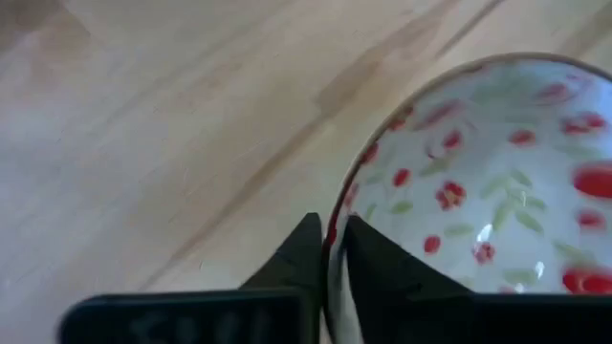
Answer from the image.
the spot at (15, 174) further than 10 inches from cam No.
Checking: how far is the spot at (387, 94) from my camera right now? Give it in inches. About 5.1 inches.
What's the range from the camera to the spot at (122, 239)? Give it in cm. About 13.1 centimeters.
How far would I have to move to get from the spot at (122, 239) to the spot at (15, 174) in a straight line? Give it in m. About 0.047 meters.
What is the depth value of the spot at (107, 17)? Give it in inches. About 4.4 inches.
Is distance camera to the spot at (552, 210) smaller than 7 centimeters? No.
